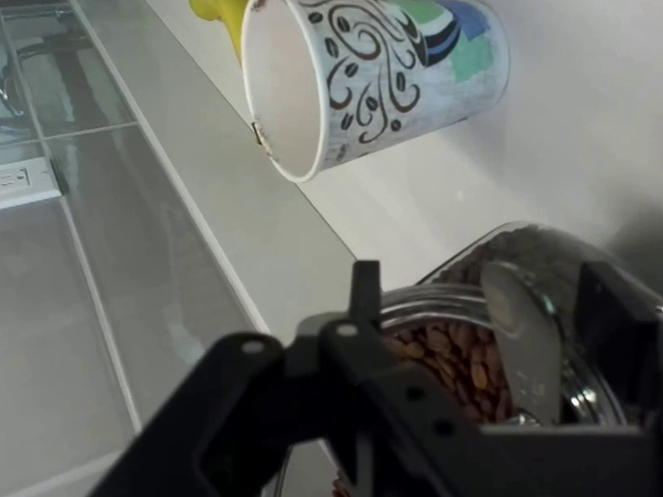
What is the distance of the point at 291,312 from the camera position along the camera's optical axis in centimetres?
44.5

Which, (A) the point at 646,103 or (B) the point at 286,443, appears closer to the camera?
(B) the point at 286,443

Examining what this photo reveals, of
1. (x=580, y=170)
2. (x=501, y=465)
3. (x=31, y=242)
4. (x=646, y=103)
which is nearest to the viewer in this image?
(x=501, y=465)

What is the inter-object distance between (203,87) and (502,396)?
24.52 inches

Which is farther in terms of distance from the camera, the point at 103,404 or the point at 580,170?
the point at 103,404

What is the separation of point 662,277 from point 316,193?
0.334 meters

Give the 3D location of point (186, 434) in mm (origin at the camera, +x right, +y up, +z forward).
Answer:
(-22, -29, 94)

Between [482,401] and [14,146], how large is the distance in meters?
0.585

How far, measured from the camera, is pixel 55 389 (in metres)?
0.407

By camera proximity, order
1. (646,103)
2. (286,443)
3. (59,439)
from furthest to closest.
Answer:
(59,439), (646,103), (286,443)

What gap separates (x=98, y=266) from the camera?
1.616ft

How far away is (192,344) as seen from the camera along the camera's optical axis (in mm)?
435

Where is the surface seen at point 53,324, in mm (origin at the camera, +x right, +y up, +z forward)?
(-201, -56, 447)

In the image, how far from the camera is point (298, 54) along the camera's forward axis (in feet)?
0.961

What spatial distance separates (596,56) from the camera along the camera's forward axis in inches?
9.69

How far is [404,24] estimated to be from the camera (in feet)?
0.840

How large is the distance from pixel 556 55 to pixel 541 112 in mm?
28

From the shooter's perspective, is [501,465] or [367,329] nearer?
[501,465]

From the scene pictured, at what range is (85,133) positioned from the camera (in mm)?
647

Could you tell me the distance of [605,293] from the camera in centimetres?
14.4

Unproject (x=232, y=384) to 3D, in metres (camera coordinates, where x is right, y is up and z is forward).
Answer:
(-0.017, -0.024, 0.105)

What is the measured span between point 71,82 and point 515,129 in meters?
0.611

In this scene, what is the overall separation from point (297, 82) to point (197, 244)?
9.76 inches
